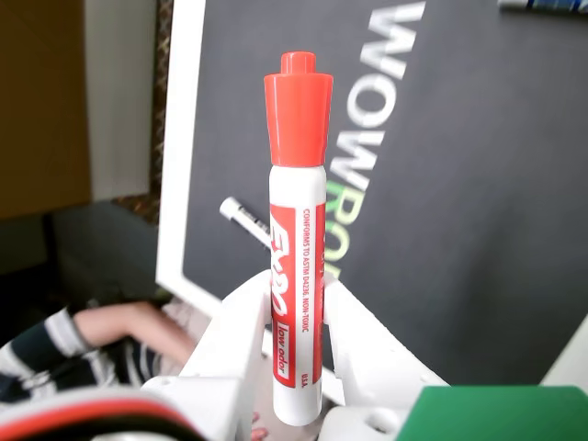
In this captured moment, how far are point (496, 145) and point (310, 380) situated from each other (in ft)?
0.737

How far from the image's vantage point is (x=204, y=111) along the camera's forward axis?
35.0cm

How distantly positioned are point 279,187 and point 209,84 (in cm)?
32.1

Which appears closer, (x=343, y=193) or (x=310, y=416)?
(x=310, y=416)

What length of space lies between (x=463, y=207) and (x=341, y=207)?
11.3 centimetres

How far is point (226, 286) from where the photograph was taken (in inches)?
16.07

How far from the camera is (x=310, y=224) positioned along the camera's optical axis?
0.329 ft

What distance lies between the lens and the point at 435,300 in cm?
23.2

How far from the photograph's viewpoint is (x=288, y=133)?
9.1 cm

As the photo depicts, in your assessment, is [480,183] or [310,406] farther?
[480,183]

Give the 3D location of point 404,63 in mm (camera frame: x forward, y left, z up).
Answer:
(203, -106, 142)

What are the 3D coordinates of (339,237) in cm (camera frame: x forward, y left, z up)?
(27.3, -6.3, -2.1)

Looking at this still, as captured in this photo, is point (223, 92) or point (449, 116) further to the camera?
point (223, 92)

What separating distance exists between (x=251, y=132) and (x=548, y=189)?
30.6cm

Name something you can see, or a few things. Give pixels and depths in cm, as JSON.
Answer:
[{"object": "dark mat", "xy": [478, 211], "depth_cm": 19.8}, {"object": "red marker", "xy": [299, 231], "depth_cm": 10.0}]

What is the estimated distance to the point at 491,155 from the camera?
186mm

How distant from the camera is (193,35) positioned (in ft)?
1.081

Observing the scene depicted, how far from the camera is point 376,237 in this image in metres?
0.248
